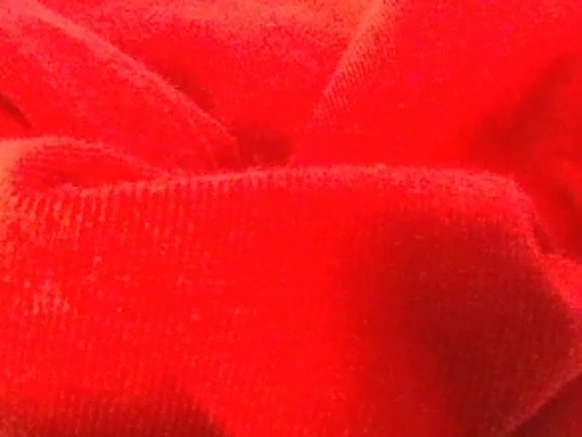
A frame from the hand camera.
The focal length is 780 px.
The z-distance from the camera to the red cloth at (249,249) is 7 cm.
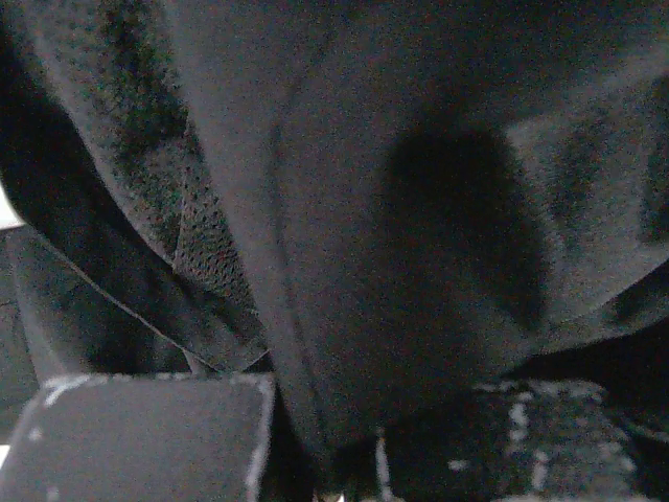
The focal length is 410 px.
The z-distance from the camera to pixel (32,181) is 17 cm.
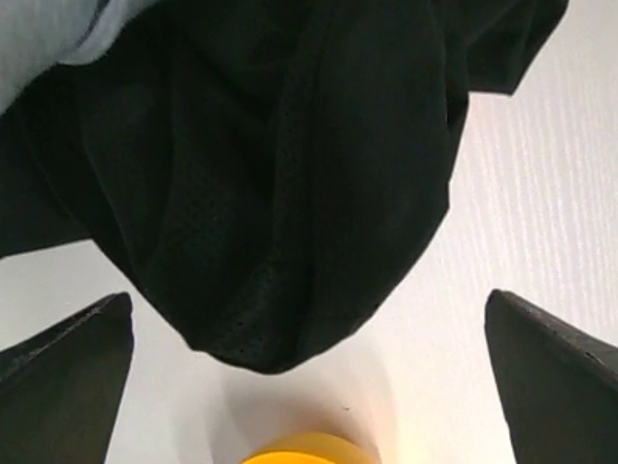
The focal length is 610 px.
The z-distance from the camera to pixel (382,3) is 15 cm.
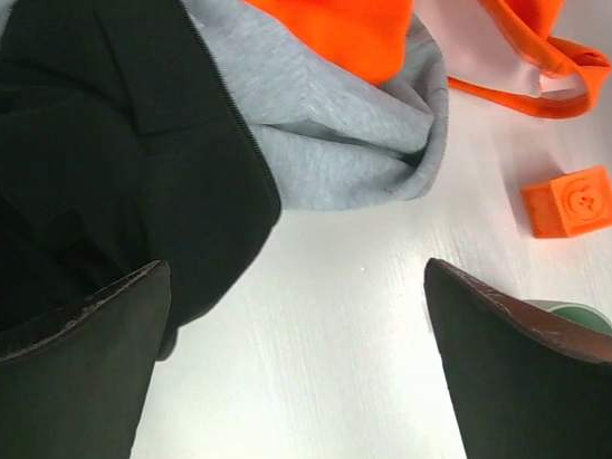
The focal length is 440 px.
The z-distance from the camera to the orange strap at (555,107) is 43 cm.
